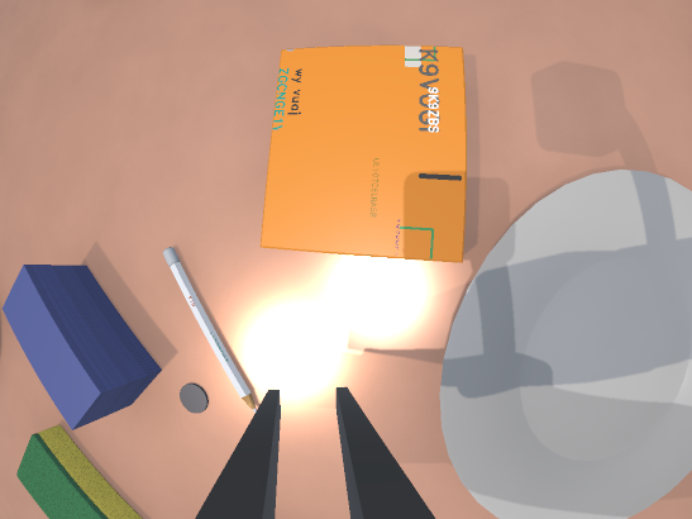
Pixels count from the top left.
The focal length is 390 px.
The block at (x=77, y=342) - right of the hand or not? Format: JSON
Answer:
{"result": false}
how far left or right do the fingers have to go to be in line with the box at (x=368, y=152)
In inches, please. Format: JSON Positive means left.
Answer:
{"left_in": -1.1}
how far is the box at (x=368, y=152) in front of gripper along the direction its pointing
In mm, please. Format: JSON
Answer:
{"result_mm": 38}
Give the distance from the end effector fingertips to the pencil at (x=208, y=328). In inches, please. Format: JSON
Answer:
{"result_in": 3.3}
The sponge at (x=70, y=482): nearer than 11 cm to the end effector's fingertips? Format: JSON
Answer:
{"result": false}
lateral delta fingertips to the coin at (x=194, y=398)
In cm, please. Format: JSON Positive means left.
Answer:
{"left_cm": 6.5}
